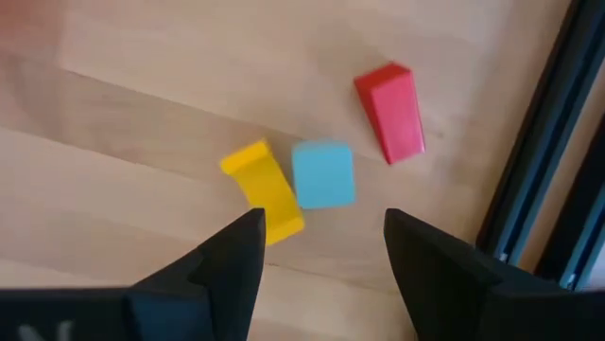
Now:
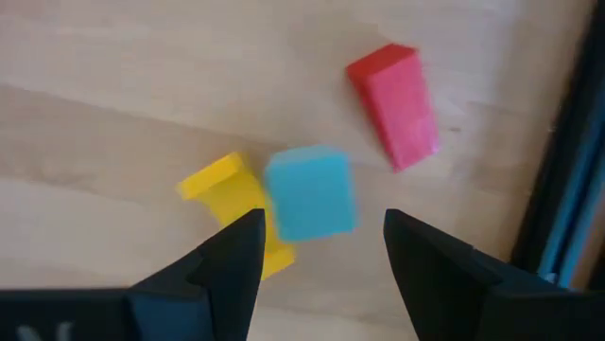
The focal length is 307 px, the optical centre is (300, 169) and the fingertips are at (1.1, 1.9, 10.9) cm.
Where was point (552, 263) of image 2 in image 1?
[505, 245]
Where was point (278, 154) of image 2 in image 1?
[298, 144]
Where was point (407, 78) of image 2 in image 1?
[402, 93]
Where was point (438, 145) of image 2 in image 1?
[425, 147]
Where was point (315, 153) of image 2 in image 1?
[327, 145]
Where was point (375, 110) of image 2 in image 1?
[376, 116]
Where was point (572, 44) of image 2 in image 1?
[538, 74]
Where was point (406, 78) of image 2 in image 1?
[401, 92]
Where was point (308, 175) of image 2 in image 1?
[322, 160]
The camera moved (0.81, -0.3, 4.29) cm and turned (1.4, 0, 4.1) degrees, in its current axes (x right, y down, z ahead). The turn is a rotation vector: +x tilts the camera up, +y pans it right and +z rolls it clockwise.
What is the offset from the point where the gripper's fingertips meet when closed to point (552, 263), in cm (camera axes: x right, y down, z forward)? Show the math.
In image 1: (505, 245)
Lens distortion: small
Without the rotation = (505, 245) rotated by (-1.4, 0, -4.1) degrees = (511, 238)
Disparity in x = 511 − 552 = -41 px
Pixels from centre = 511 − 300 = 211 px
Depth = (focal length × move right − pixels from centre × move ahead) / disparity = (307 × 0.81 − 211 × 4.29) / (-41) = (248.67 − 905.19) / (-41) = -656.52 / (-41) = 16.0 cm
Right of the camera ≈ 13.3 cm
Down from the camera ≈ 5.0 cm
Offset = (right, down, depth) − fingertips = (13.3, 5.0, 16.0) − (1.1, 1.9, 10.9) = (12.2, 3.1, 5.1) cm
Between the fingers? no
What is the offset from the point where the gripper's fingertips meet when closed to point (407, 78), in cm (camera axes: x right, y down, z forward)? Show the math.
In image 1: (402, 93)
Lens distortion: small
Without the rotation = (402, 93) rotated by (-1.4, 0, -4.1) degrees = (396, 94)
Disparity in y = 94 − 78 = 16 px
Pixels from centre = 94 − 169 = -75 px
Depth = (focal length × move down − pixels from centre × move ahead) / disparity = (307 × (-0.3) − (-75) × 4.29) / 16 = (-92.1 − (-321.75)) / 16 = 229.65 / 16 = 14.4 cm
Right of the camera = (x − centre x) × depth / focal length = (407 − 300) × 14.4 / 307 = 5.0 cm
Down from the camera = (y − centre y) × depth / focal length = (78 − 169) × 14.4 / 307 = -4.3 cm
Offset = (right, down, depth) − fingertips = (5.0, -4.3, 14.4) − (1.1, 1.9, 10.9) = (3.9, -6.2, 3.5) cm
Between the fingers? no
